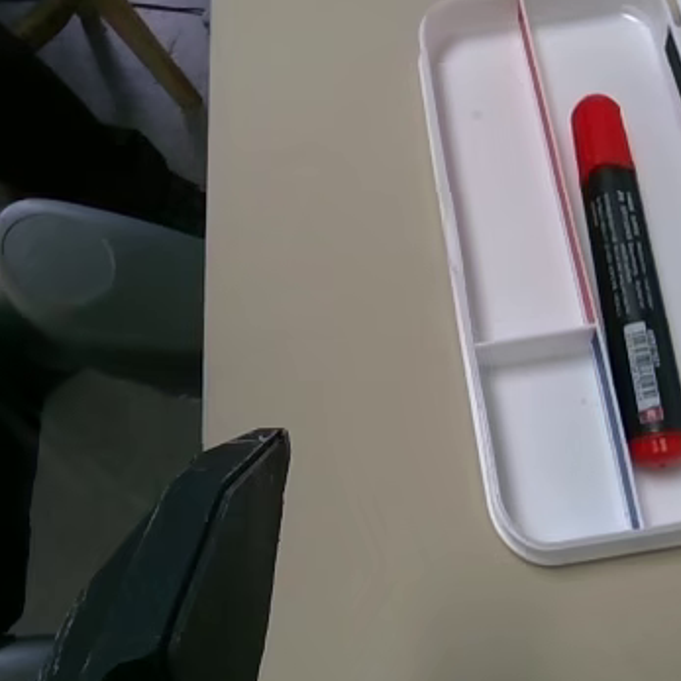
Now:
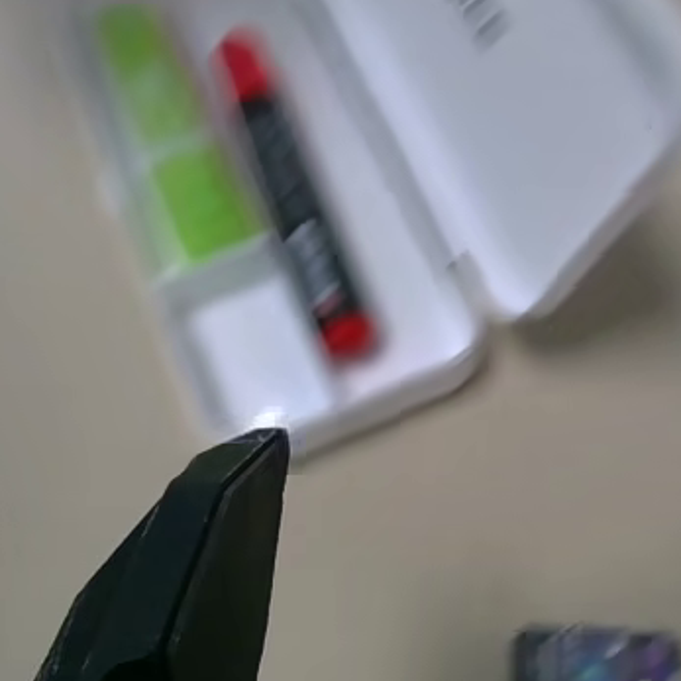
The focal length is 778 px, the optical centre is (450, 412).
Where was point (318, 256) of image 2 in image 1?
[644, 362]
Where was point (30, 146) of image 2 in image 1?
[374, 173]
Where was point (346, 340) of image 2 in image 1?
[657, 456]
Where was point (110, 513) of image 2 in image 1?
[380, 566]
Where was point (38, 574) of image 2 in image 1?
[301, 608]
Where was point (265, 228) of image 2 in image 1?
[592, 314]
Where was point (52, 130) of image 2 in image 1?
[396, 161]
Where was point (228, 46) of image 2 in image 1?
[590, 111]
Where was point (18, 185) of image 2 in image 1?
[355, 210]
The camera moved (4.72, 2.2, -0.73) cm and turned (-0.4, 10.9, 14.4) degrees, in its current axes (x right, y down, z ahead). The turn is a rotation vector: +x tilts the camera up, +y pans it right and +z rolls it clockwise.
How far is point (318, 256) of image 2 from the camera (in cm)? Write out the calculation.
In image 1: (644, 362)
Lens distortion: small
Corrected for the turn = (644, 362) rotated by (0.4, -10.9, -14.4) degrees = (475, 331)
Parallax in x = 475 - 318 = 157 px
Pixels from centre = 475 - 450 = 25 px
Depth = (focal length * move right - pixels from centre * move ahead) / parallax = (778 * 4.72 - 25 * (-0.73)) / 157 = (3672.16 - (-18.25)) / 157 = 3690.41 / 157 = 23.5 cm
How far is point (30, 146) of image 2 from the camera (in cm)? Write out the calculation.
In image 1: (374, 173)
Lens distortion: small
Corrected for the turn = (374, 173) rotated by (0.4, -10.9, -14.4) degrees = (159, 203)
Parallax in x = 159 - 30 = 129 px
Pixels from centre = 159 - 450 = -291 px
Depth = (focal length * move right - pixels from centre * move ahead) / parallax = (778 * 4.72 - (-291) * (-0.73)) / 129 = (3672.16 - 212.43) / 129 = 3459.73 / 129 = 26.8 cm
